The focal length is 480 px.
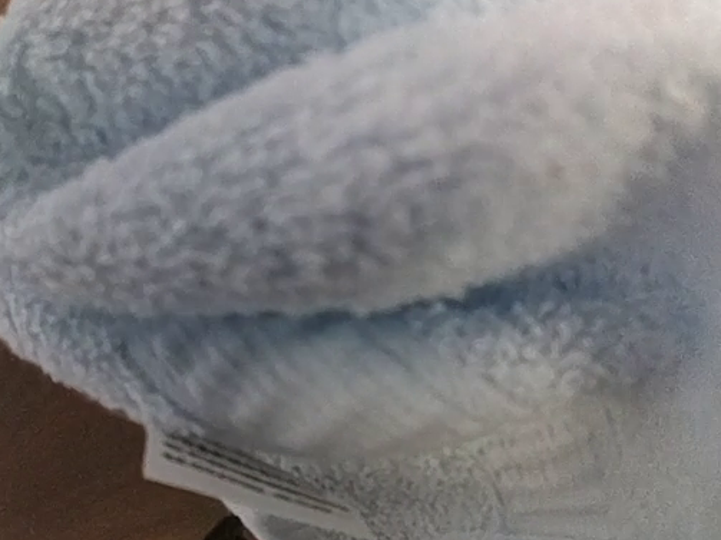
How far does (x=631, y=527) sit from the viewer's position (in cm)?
7.4

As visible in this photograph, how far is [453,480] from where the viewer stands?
0.265 feet

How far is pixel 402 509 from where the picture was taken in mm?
85

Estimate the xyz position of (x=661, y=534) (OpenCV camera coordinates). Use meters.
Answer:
(0.059, 0.051, 0.071)

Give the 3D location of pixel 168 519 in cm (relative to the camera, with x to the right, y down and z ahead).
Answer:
(-5.2, 6.7, 11.1)

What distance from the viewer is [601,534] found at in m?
0.08

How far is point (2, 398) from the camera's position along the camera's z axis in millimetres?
122

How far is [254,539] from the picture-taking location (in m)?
0.10

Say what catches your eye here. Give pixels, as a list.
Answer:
- white tag (250, 479)

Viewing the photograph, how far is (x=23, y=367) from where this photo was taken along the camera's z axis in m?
0.12

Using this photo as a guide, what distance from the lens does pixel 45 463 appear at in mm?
122

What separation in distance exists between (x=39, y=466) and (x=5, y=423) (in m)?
0.02
